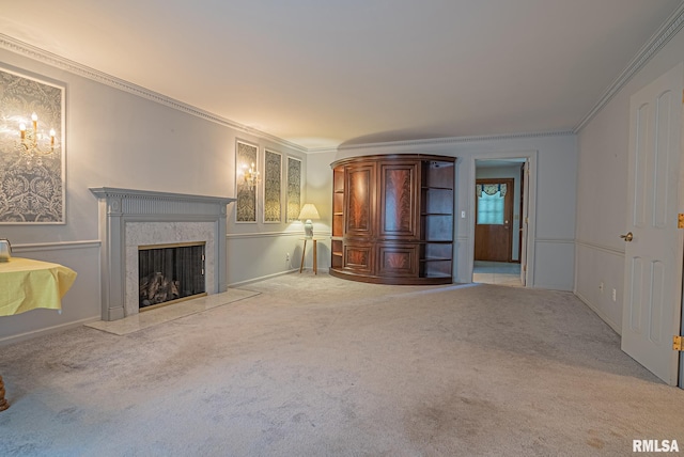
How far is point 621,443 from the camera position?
1.66 m

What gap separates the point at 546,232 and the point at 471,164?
5.31 feet

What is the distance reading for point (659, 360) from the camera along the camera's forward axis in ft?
7.77

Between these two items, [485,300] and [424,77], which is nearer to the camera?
[424,77]

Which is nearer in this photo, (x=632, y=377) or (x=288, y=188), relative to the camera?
(x=632, y=377)

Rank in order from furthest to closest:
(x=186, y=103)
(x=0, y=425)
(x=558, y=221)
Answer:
(x=558, y=221), (x=186, y=103), (x=0, y=425)

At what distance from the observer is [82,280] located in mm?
3387

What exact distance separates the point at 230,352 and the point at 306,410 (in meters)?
1.06

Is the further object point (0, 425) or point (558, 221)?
point (558, 221)

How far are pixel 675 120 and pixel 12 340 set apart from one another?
5.22 m

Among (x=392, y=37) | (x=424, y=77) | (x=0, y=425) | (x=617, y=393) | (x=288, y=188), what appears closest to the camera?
(x=0, y=425)

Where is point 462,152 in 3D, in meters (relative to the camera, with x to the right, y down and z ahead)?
(2.11, -1.34, 6.05)

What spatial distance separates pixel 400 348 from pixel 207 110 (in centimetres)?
389

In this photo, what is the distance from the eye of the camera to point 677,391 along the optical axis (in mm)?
2178

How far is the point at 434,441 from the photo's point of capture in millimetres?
1650

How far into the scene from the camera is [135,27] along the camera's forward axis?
260 cm

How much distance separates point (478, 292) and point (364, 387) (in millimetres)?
3578

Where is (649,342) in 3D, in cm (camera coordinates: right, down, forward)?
(222, 82, 249)

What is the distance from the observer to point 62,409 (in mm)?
1890

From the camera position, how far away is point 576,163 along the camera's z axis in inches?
208

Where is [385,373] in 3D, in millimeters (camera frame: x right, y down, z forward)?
(301, 1005, 2395)

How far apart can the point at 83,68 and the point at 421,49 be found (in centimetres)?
318

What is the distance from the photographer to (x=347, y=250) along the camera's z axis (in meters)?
6.32
